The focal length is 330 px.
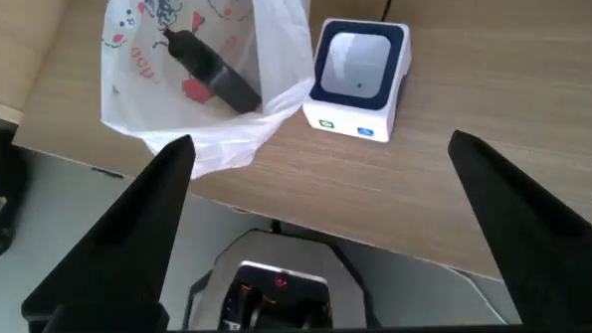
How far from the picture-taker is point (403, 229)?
347 mm

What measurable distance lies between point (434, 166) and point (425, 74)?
0.111 m

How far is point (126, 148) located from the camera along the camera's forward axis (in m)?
0.487

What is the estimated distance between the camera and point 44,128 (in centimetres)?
55.6

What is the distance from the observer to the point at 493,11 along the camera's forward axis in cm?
37.1

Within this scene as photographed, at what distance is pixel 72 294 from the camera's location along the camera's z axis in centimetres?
6.5

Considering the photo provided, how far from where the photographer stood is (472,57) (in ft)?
1.202

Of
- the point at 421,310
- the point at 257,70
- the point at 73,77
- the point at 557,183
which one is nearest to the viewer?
the point at 557,183

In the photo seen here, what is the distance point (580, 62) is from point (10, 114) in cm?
86.4

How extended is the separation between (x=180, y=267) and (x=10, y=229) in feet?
3.347

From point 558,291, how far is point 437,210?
0.933ft

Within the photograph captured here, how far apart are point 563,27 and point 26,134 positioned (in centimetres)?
80.2

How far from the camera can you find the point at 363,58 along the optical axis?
1.106ft

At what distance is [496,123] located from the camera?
343mm

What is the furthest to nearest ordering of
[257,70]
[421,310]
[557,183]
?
[421,310], [257,70], [557,183]

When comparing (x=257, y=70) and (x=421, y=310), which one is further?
(x=421, y=310)

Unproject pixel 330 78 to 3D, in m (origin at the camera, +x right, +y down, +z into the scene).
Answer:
(0.038, -0.095, 0.347)

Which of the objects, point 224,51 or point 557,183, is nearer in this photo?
point 557,183

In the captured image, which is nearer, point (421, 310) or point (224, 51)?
point (224, 51)

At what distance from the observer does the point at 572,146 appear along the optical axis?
1.044 feet

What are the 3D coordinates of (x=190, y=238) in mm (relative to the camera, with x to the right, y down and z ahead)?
(-400, 272, 1240)

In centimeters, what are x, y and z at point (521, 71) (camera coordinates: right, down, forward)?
(24.4, -10.3, 34.7)

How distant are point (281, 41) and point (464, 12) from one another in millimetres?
232
